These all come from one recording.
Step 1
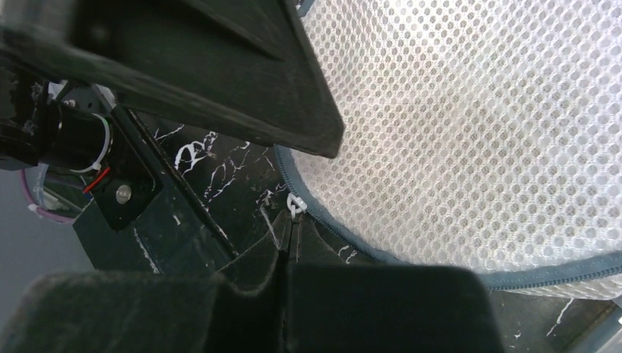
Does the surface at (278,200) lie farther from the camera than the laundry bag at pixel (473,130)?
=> Yes
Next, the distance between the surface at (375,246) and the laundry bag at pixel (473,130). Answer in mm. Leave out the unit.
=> 57
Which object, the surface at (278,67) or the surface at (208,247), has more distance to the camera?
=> surface at (208,247)
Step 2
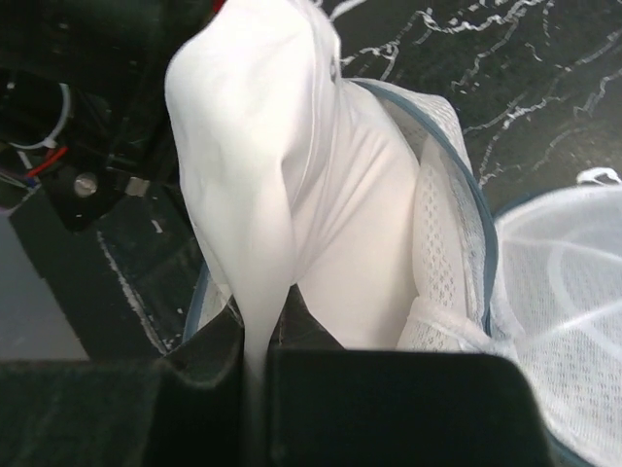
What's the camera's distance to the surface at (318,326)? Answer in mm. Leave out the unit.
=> 95
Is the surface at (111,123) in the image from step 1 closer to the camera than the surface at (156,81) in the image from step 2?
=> No
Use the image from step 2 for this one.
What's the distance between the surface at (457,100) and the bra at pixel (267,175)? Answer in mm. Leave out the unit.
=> 208
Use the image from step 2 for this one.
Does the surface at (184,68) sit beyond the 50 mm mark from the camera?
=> Yes
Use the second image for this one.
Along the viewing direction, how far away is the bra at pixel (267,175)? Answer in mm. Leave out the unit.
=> 101
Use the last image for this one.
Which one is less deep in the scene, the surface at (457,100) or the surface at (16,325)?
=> surface at (457,100)
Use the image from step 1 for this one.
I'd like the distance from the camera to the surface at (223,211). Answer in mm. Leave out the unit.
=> 290
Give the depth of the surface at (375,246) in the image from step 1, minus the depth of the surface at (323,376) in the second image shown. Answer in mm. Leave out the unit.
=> 88
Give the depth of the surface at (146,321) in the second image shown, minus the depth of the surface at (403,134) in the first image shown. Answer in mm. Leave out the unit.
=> 160
